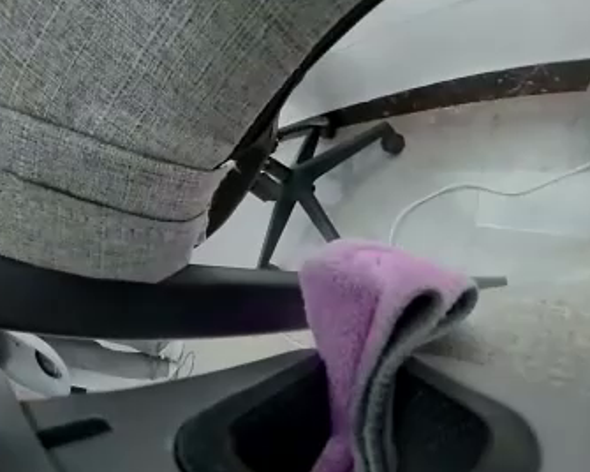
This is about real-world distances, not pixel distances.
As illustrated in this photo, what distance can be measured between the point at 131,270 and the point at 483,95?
0.839m

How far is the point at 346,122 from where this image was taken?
1032 mm

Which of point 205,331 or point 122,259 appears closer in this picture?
point 122,259

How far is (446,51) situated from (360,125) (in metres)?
0.498

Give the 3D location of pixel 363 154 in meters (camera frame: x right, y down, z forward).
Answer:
(0.240, -0.296, 0.902)

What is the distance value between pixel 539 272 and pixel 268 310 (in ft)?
1.728

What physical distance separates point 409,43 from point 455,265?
574mm

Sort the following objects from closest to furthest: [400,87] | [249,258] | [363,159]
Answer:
[400,87] → [363,159] → [249,258]

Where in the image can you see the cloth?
(372, 305)

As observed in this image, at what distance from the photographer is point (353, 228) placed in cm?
81.4

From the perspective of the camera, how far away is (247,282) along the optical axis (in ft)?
0.472

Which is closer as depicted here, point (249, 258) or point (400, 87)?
point (400, 87)

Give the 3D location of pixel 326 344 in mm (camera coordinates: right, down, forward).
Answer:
(11, 41, 96)

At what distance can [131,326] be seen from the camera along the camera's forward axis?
11.4 cm

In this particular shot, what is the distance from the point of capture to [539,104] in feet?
1.446

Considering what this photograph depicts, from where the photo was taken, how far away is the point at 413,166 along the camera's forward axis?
71.1 cm

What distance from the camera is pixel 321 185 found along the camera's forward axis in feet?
3.374

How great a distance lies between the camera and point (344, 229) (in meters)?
0.842
